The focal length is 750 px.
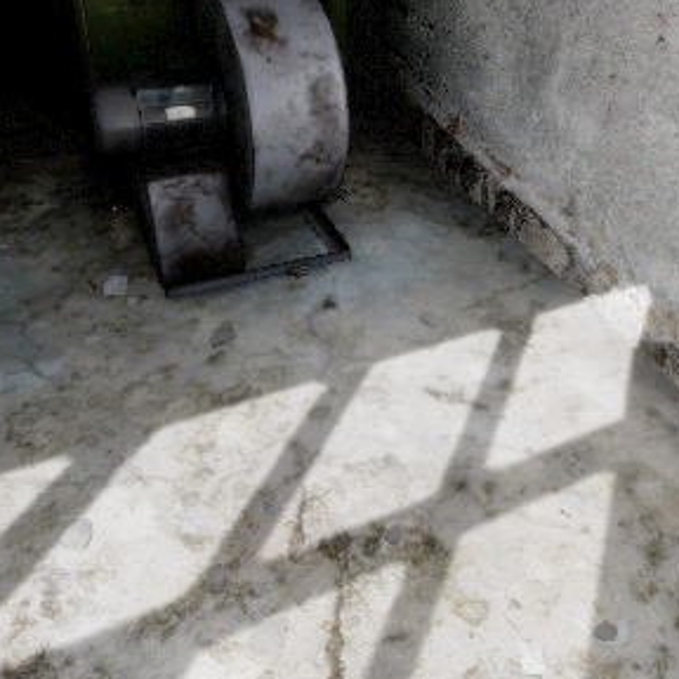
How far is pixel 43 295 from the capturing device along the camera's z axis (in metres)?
5.54

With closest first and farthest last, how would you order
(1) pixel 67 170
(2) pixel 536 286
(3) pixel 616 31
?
(3) pixel 616 31, (2) pixel 536 286, (1) pixel 67 170

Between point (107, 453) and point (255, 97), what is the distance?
2202mm

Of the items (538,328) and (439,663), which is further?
(538,328)

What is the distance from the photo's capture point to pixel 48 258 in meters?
5.88

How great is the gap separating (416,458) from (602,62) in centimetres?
279

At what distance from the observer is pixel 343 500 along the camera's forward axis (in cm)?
421

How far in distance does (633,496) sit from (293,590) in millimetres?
1856

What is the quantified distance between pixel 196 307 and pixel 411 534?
89.7 inches

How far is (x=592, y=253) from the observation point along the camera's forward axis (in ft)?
17.2

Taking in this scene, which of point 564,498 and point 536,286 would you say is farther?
point 536,286

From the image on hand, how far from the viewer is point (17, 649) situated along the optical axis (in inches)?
146

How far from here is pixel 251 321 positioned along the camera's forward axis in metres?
5.33

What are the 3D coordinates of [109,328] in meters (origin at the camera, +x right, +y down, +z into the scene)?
(-1.44, -0.12, 5.28)

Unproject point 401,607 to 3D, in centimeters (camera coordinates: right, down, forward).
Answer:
(32, 120, 375)

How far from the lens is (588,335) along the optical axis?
5.20 m

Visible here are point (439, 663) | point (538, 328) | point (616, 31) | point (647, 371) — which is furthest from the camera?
point (538, 328)

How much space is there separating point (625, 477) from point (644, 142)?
2043mm

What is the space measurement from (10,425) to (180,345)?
101cm

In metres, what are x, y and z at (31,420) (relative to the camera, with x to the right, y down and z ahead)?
(-1.65, 0.39, 4.68)

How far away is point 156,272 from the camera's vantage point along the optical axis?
5649 mm

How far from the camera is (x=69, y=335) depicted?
5.23m
